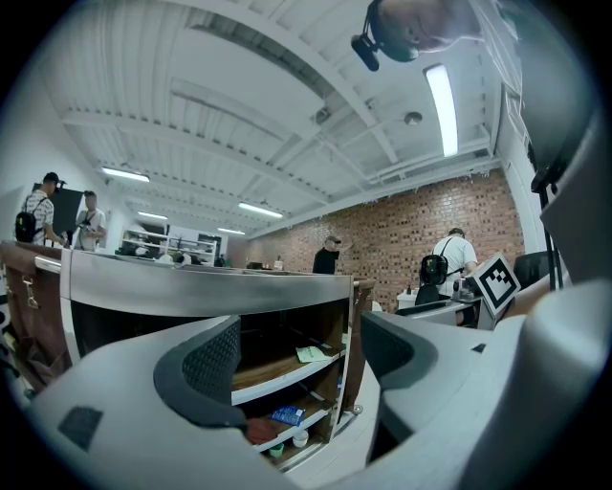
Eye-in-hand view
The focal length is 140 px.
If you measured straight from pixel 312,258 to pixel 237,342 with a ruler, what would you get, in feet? about 12.4 feet
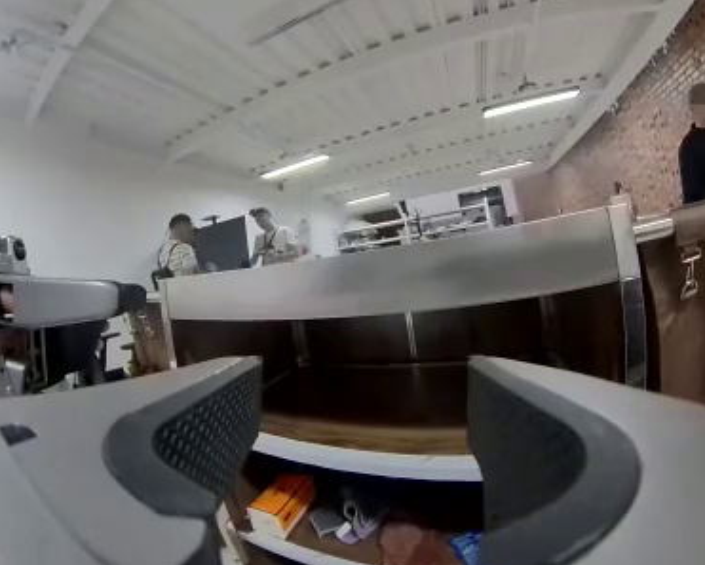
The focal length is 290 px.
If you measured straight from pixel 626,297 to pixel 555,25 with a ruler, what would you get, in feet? about 10.7 feet
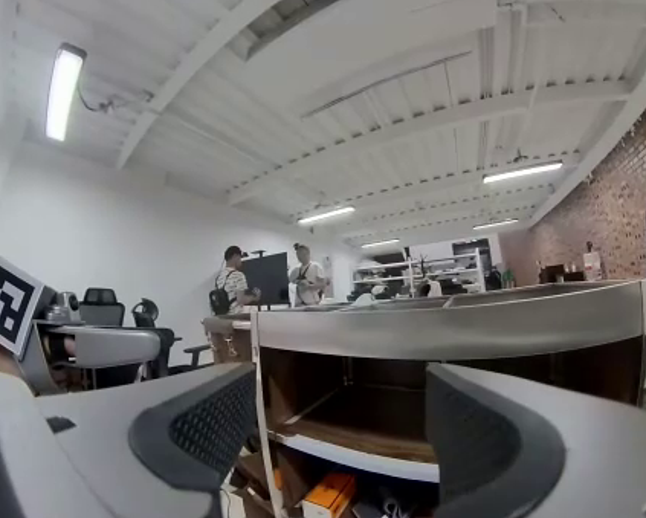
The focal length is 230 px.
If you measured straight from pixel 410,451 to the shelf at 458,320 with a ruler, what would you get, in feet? about 1.1 feet
